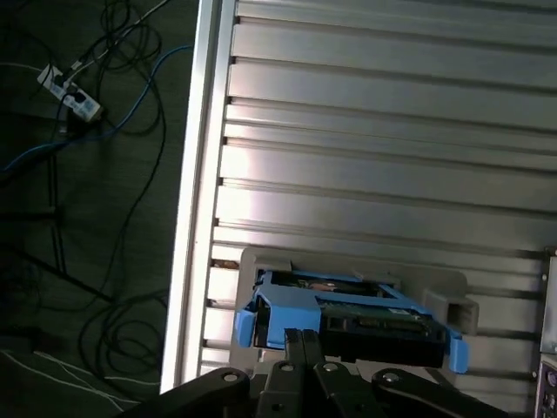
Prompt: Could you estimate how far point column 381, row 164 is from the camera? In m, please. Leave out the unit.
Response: 0.335

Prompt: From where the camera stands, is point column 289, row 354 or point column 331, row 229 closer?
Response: point column 289, row 354

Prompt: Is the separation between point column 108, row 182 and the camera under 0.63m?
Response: No.

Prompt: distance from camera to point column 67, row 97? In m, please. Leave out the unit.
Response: 1.123

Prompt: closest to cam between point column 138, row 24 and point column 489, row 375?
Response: point column 489, row 375

